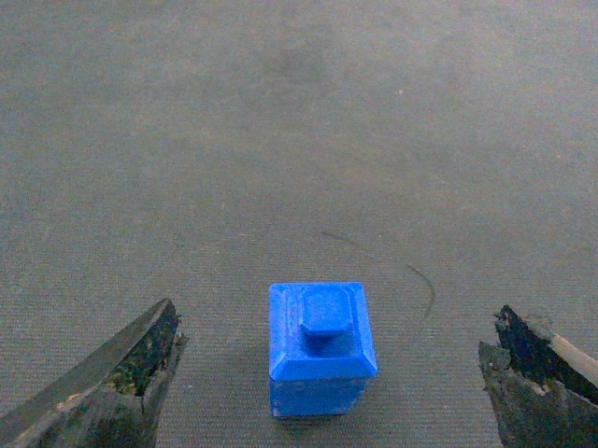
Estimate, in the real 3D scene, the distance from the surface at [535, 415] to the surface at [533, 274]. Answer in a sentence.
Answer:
Measured point to point, the surface at [535, 415] and the surface at [533, 274] are 23.4 cm apart.
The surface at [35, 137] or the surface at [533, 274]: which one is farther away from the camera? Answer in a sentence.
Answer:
Comparing the surface at [35, 137] with the surface at [533, 274], the object at greater depth is the surface at [35, 137].
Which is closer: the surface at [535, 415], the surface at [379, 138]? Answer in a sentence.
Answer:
Between the surface at [535, 415] and the surface at [379, 138], the one that comes first in depth is the surface at [535, 415].
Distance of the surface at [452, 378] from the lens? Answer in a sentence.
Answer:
The z-distance from the camera to the surface at [452, 378] is 22.8 cm.
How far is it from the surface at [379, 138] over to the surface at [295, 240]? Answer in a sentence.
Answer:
The 3D distance between the surface at [379, 138] and the surface at [295, 240] comes to 16.8 cm.
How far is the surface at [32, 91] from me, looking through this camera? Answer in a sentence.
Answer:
The range from the camera to the surface at [32, 91] is 39.9 cm.
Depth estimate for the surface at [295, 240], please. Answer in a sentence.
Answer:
Along the camera's viewing axis, the surface at [295, 240] is 28.9 cm out.
